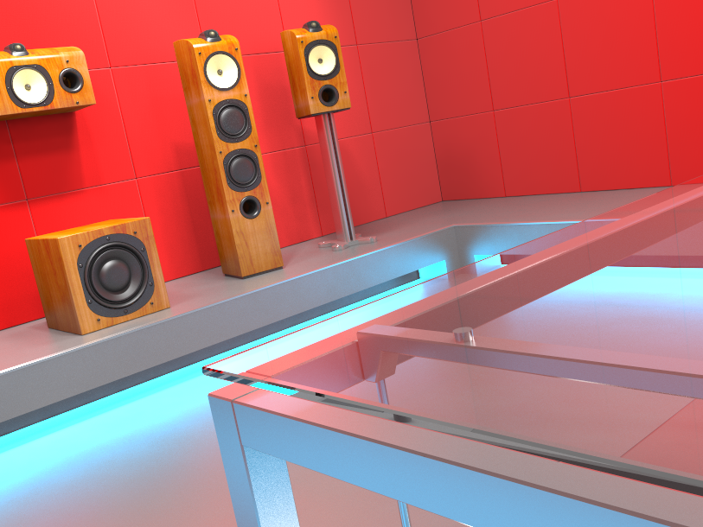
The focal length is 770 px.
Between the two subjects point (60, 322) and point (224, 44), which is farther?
point (224, 44)

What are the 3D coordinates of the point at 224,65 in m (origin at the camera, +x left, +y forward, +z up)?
(0.53, 3.23, 0.83)

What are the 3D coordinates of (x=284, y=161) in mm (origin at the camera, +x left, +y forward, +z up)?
(352, 4067, 537)

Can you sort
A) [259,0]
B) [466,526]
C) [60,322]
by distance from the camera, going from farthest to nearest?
1. [259,0]
2. [60,322]
3. [466,526]

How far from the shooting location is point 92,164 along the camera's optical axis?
3390 mm

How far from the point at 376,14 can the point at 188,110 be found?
1.61 m

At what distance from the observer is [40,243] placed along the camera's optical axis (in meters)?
2.83

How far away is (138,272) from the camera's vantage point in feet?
9.46

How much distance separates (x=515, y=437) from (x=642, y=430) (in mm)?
39

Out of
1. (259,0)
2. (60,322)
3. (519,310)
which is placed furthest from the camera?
(259,0)

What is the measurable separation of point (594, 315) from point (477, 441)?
0.13m

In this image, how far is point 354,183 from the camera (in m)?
4.38

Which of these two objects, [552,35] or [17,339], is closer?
[17,339]

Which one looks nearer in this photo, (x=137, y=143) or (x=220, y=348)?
(x=220, y=348)

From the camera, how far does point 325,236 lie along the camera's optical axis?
4225 mm

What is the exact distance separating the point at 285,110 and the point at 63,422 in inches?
82.0

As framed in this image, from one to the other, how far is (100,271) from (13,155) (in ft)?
2.53

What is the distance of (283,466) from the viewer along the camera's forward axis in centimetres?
41

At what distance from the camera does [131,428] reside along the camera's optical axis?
2.42m

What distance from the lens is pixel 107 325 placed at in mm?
2805

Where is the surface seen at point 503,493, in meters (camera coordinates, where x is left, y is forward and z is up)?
(-0.05, 0.26, -0.08)

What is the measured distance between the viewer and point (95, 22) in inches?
134

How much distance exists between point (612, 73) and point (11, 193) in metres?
2.85
